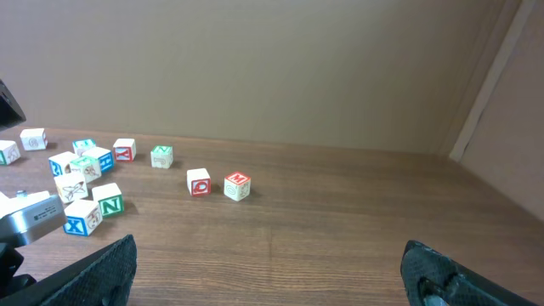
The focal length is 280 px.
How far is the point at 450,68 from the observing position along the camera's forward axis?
1.962 feet

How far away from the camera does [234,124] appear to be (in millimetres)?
619

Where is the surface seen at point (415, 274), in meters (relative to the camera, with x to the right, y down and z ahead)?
(0.046, 0.039, 0.087)

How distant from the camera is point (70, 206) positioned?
328 mm

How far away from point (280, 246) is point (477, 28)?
23.60 inches

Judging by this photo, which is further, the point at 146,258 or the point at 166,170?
the point at 166,170

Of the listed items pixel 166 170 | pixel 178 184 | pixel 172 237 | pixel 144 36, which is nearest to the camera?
pixel 172 237

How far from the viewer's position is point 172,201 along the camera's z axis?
408mm

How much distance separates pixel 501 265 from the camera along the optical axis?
36.5cm

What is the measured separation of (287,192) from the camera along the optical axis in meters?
0.463

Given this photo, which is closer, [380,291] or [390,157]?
[380,291]

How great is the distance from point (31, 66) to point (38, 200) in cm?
49.9

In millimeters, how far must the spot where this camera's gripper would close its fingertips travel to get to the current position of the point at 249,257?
253

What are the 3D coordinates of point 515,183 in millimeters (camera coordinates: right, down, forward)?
(485, 62, 538)

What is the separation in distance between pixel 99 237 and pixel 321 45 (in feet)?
1.640

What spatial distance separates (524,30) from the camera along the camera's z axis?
0.553m

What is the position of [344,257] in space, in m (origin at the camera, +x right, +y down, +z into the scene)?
(0.095, 0.134, 0.346)

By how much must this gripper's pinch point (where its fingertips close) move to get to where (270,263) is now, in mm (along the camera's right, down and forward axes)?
(2, 97, 230)

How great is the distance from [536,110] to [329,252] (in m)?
0.498

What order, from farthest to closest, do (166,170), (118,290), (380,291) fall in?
(166,170) → (380,291) → (118,290)

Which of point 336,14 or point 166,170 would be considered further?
point 336,14

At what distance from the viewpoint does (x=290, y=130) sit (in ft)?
2.086

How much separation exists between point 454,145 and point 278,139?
444 mm

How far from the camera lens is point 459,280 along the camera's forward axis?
0.068 meters

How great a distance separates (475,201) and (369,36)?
37.7 centimetres

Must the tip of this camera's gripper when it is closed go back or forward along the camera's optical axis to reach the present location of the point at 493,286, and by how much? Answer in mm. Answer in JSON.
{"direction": "back", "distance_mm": 32}

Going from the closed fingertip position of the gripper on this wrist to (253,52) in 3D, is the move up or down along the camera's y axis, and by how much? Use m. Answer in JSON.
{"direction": "up", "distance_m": 0.235}
